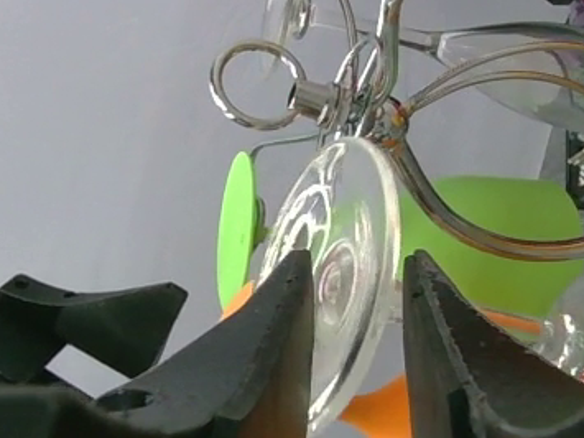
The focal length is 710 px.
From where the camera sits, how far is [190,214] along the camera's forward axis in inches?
30.35

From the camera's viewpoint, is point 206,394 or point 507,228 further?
point 507,228

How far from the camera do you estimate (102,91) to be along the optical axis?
2.428ft

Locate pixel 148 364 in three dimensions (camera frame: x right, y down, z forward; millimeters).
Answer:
(-79, 82, 419)

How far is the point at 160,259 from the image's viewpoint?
0.773m

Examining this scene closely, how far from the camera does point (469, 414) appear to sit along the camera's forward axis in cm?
6.9

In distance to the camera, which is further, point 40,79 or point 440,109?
point 440,109

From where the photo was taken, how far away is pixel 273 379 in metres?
0.084

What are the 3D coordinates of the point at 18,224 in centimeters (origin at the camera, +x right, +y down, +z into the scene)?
(-27.2, 0.5, 74.8)

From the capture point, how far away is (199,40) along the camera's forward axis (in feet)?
2.449

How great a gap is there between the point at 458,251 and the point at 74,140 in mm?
537

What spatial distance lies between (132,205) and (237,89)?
163 mm

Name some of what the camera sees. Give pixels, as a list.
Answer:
- clear wine glass (347,198)

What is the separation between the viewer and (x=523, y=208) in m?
0.336

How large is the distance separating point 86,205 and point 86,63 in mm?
144

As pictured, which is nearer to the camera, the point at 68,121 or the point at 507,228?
the point at 507,228

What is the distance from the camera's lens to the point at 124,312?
0.412 metres

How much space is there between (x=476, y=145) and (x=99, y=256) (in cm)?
42.7
